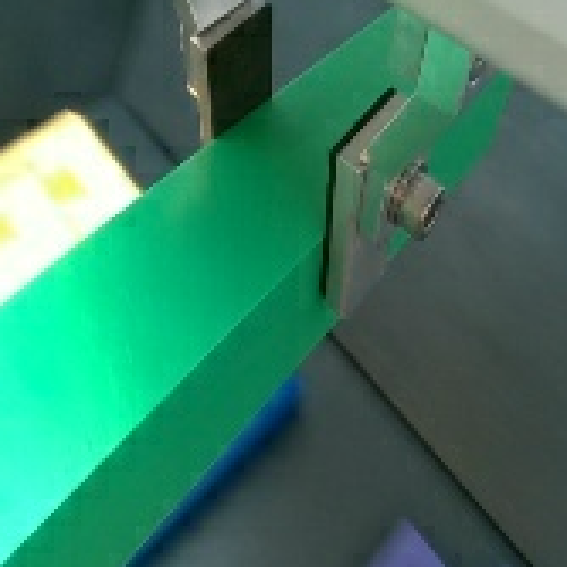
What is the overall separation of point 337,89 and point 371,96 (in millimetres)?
11

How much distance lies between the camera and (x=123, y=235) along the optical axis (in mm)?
137

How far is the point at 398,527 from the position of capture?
0.39m

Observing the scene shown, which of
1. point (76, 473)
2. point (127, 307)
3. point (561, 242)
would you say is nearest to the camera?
point (76, 473)

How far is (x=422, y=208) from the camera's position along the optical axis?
0.12m

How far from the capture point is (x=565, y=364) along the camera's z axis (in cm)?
36.9

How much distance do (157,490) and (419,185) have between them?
0.08 meters

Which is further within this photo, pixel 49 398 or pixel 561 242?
pixel 561 242

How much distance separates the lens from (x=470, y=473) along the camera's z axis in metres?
0.40

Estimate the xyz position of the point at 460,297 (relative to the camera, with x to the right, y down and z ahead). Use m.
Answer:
(0.134, 0.008, 0.407)

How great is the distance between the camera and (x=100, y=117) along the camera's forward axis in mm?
591

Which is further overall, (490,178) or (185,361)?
(490,178)

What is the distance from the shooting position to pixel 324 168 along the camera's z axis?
0.16 m

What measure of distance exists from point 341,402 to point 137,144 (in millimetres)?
309

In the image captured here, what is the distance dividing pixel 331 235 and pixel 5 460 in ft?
0.28

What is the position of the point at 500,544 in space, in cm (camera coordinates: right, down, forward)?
(16.2, 14.6, 38.9)

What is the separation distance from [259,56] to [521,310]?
0.29 m

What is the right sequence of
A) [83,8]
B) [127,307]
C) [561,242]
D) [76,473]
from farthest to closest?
[83,8], [561,242], [127,307], [76,473]

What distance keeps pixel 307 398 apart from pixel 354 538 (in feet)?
0.31

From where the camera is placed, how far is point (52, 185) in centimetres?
46.1

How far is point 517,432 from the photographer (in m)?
0.38

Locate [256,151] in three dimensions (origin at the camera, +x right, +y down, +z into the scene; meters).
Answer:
(-0.008, -0.029, 0.159)
